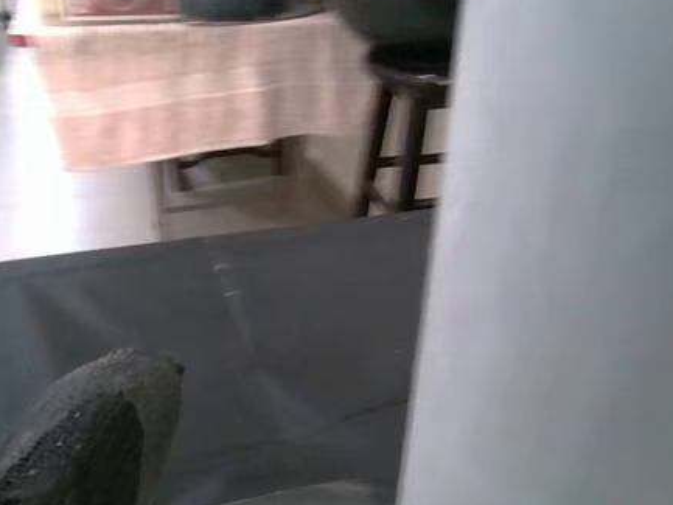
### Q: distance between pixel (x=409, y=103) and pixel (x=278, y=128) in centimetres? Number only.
20.9

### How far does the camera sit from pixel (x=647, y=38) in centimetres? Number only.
5.2

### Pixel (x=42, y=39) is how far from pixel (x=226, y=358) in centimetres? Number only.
66.9

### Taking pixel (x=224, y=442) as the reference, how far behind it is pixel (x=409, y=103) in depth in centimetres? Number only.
68.3

